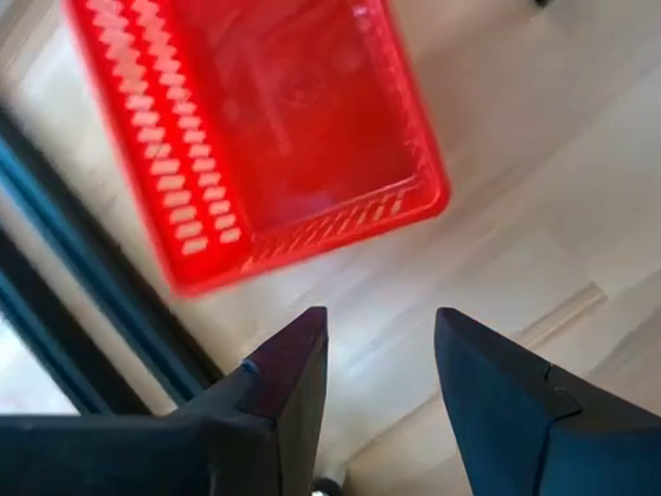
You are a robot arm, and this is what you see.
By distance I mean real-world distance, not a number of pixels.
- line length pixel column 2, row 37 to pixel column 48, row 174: 8cm
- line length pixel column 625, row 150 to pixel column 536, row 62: 5cm
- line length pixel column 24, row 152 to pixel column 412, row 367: 23cm
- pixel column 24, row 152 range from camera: 25cm
